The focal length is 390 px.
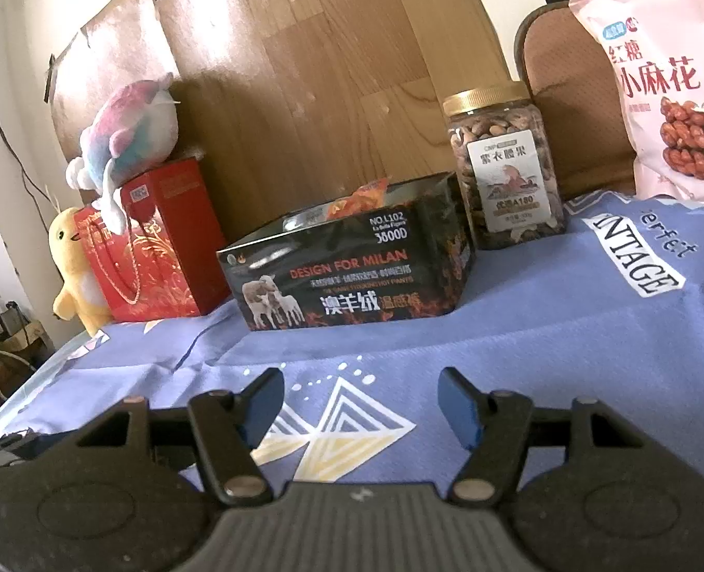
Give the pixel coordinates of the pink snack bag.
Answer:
(681, 80)

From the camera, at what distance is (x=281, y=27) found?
39.8 centimetres

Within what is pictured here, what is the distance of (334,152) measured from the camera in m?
0.466

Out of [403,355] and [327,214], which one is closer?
[403,355]

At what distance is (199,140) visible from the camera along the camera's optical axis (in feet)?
1.653

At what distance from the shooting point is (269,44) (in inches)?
16.25

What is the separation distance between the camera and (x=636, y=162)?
32.7cm

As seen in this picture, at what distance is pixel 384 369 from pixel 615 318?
14.0 cm

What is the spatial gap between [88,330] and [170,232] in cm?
29.8

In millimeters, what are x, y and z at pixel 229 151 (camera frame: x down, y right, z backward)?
(-188, -172, -501)

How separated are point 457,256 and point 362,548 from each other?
270 mm

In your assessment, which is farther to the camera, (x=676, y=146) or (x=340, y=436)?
(x=676, y=146)

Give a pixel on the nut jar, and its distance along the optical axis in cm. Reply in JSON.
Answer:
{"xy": [505, 169], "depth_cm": 32.2}

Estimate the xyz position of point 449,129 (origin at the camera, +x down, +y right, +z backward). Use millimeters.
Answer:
(-154, 95, -350)

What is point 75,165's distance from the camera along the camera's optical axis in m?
0.459

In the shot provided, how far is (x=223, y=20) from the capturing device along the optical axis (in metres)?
0.408

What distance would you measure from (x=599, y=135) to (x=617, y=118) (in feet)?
0.105

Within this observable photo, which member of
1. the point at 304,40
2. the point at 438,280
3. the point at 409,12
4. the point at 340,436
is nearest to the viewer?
the point at 340,436

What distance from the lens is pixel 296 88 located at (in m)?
0.435
